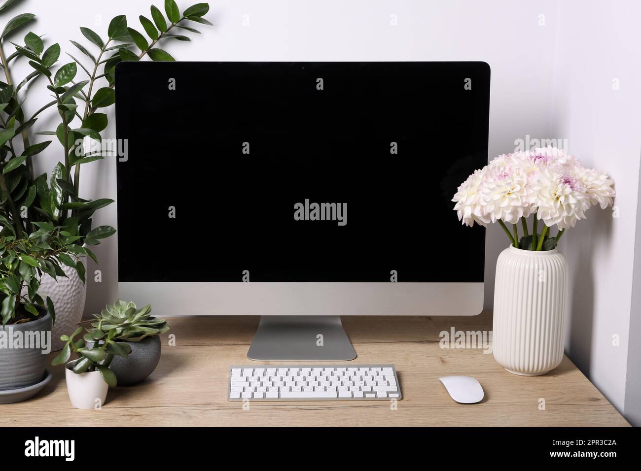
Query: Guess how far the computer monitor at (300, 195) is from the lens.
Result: 1.451 meters
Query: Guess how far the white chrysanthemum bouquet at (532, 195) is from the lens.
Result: 1.334 meters
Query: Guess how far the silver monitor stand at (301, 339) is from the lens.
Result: 1.512 meters
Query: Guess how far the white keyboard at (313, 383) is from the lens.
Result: 1.333 meters
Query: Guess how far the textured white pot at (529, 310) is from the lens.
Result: 1.374 meters
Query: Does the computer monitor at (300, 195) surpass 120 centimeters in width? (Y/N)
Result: N
